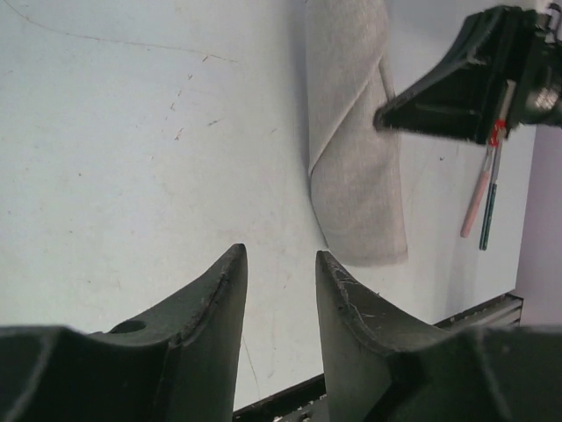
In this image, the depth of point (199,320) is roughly 3 inches.
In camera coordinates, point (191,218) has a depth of 12 inches.
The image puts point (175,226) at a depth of 11 inches.
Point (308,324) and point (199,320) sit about 13 inches from each other.
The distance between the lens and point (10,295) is 9 inches.
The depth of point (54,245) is 9 inches.
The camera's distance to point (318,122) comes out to 13 inches.
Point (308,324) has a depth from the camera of 16 inches.
